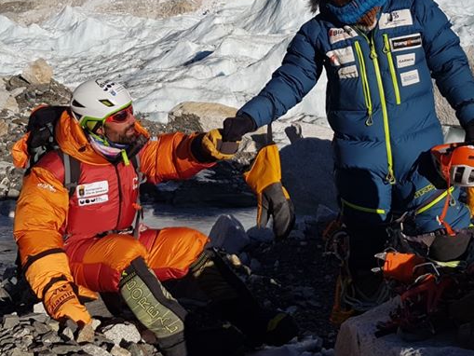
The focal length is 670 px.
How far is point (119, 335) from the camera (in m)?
2.936
